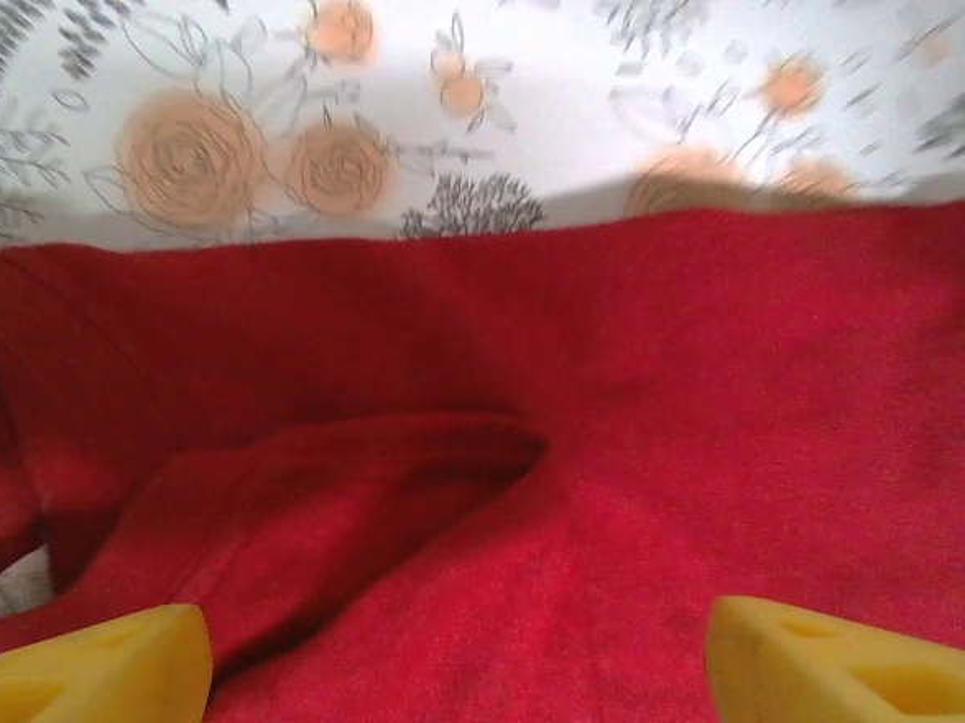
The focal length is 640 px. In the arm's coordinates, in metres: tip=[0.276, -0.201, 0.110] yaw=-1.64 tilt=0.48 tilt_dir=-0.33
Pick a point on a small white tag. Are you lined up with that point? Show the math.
Small white tag: at (15, 579)
Spot straight below the gripper: (418, 535)
Error right in the image ≈ -0.099 m
Error up in the image ≈ -0.008 m
Image right, in the arm's axes = (cos(yaw), sin(yaw)) = (cos(-1.64), sin(-1.64)) = (-0.069, -0.998)
Image up, in the arm's axes = (-sin(yaw), cos(yaw)) = (0.998, -0.069)
Move = error right · image right + error up · image up = -0.099 · (-0.069, -0.998) + (-0.008) · (0.998, -0.069) = (-0.001, 0.099) m
Target = tip + move = (0.276, -0.201) + (-0.001, 0.099) = (0.275, -0.102) m
Distance to move = √((-0.001)² + 0.099²) = 0.099 m
Lined up (within 0.02 m)? 0.099 ≥ 0.02, so no
